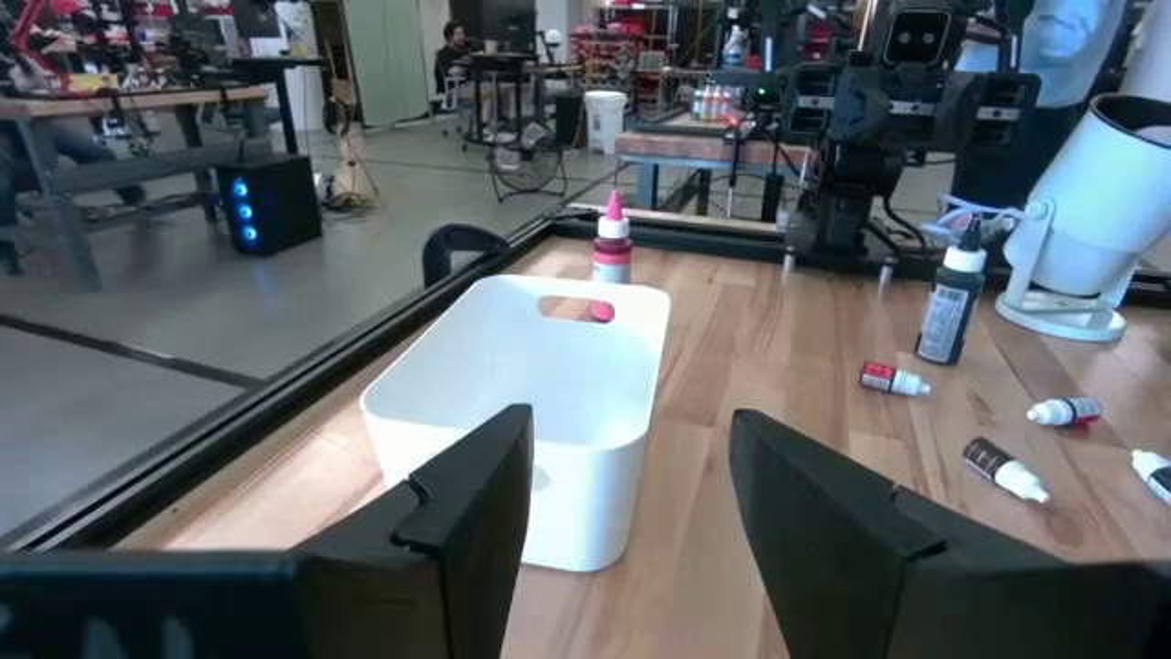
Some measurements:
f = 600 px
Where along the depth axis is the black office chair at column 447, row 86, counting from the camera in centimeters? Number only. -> 578.1
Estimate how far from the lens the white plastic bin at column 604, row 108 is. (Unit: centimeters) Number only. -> 547.9
